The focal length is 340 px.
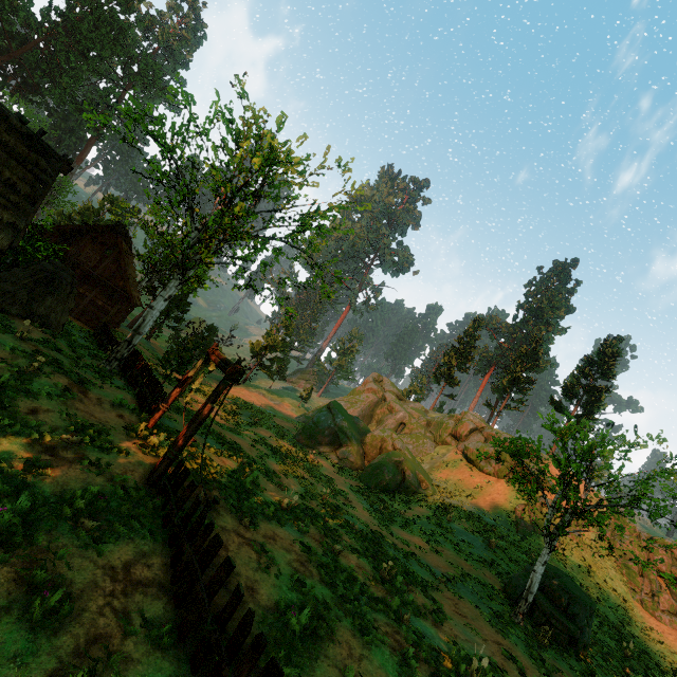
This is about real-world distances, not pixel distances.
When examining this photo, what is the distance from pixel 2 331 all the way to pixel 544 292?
74.9 metres

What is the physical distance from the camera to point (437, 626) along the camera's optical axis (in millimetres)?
11398

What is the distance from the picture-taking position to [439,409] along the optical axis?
64.9 m

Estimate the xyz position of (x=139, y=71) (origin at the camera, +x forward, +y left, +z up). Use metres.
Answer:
(59.34, 34.96, 46.83)

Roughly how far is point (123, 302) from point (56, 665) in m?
27.9

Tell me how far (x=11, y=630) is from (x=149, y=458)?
5.45 m

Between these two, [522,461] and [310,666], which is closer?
[310,666]

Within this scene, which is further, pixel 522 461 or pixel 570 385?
pixel 570 385

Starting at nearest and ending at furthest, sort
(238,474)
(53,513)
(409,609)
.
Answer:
(53,513) < (409,609) < (238,474)

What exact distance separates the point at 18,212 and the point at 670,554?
46.9 m

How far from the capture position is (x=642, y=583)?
23859 millimetres

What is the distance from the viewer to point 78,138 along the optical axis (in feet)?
227

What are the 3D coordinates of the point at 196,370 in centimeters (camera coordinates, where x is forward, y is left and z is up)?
(1238, 520, -118)

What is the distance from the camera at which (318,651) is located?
7.21m

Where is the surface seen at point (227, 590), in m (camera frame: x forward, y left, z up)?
(7.21, 2.35, -5.37)

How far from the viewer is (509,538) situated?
25234 mm

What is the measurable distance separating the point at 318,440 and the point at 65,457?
2522cm

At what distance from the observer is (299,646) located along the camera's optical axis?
6.87 meters

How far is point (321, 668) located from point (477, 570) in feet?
49.8

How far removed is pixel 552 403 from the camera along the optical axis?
39312 millimetres

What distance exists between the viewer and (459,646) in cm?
1074

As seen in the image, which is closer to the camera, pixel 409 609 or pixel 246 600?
pixel 246 600

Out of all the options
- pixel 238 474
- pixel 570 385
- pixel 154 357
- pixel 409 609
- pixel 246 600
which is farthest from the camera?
pixel 570 385
